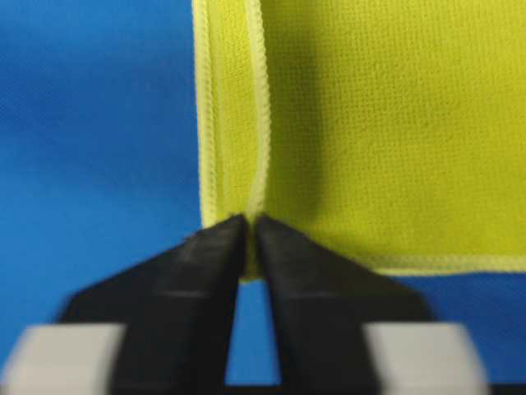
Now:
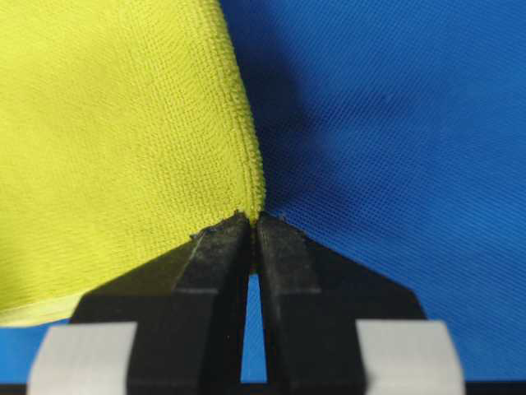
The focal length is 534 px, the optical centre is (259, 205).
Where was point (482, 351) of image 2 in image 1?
out of view
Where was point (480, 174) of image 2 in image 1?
out of view
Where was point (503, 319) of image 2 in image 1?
out of view
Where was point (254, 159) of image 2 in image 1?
moved
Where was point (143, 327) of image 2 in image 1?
on the gripper
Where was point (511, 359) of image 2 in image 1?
out of view
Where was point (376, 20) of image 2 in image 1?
out of view
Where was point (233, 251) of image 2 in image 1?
on the gripper
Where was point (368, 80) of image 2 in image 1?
out of view
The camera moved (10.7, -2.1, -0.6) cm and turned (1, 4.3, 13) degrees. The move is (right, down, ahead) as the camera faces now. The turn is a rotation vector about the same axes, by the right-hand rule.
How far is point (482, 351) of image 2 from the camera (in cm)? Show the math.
In image 1: out of view, so can't triangulate
Depth by eye ≈ 19.6 cm
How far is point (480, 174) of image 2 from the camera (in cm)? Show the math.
In image 1: out of view, so can't triangulate
Depth by eye ≈ 19.3 cm
